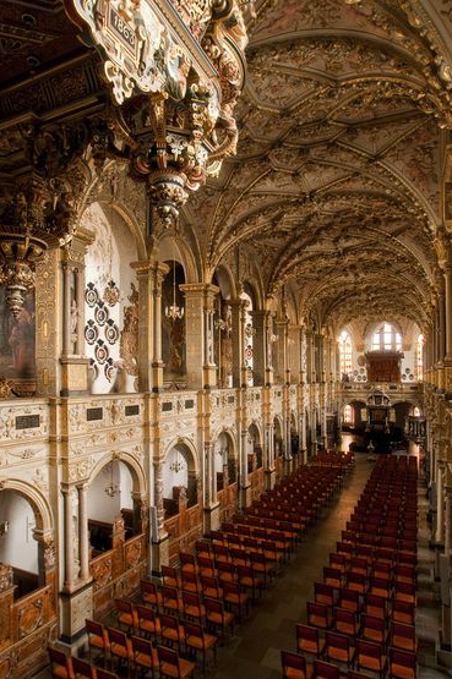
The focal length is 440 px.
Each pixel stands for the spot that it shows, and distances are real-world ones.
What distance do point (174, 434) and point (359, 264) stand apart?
17.1 meters

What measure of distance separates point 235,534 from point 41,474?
784 cm

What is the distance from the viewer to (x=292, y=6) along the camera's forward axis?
720 cm

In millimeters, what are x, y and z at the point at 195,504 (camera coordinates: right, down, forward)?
(-1040, 5553, 14889)

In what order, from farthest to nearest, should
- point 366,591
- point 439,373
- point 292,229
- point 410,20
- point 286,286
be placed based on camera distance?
point 286,286
point 292,229
point 439,373
point 366,591
point 410,20

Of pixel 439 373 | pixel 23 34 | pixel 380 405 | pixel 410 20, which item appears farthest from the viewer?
pixel 380 405

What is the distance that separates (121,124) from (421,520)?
71.0ft

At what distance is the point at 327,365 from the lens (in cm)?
3923

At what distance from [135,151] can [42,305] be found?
7132 mm

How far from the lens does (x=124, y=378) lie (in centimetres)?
1279

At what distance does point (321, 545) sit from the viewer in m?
15.8

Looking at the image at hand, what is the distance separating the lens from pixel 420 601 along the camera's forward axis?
489 inches

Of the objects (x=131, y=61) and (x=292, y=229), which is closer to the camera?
(x=131, y=61)

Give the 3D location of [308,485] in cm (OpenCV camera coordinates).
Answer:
(372, 665, 2048)

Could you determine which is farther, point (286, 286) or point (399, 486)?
point (286, 286)

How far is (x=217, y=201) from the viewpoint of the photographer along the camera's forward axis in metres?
14.3

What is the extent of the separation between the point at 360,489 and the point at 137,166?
80.3ft

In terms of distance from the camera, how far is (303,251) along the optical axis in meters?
21.9

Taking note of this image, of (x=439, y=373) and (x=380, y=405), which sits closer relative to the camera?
(x=439, y=373)

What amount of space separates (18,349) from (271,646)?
27.6ft

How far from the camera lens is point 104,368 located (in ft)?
40.2

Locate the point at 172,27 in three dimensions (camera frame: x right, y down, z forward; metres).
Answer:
(-0.34, -1.93, 2.74)

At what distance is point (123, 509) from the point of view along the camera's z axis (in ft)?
45.0
